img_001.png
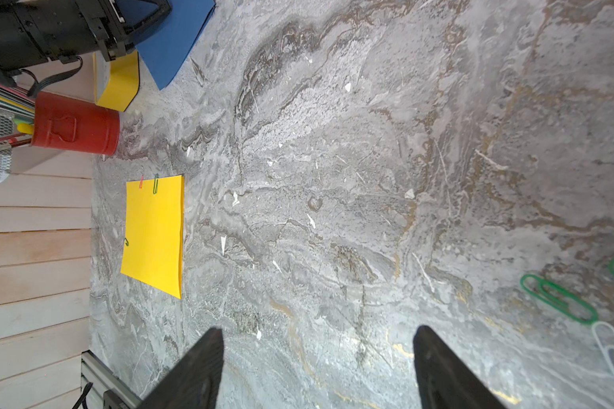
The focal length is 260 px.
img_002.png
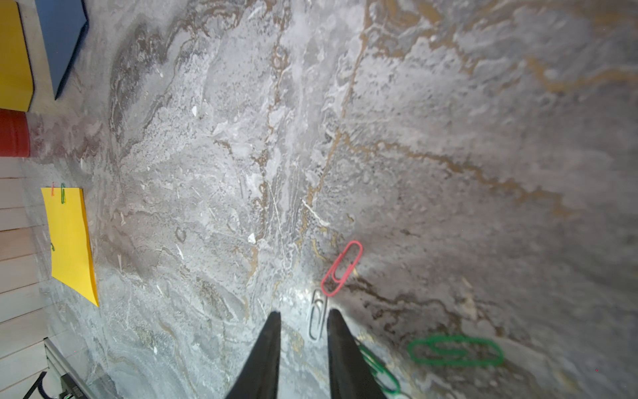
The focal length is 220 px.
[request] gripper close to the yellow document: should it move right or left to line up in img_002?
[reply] left
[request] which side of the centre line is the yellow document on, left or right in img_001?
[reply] left
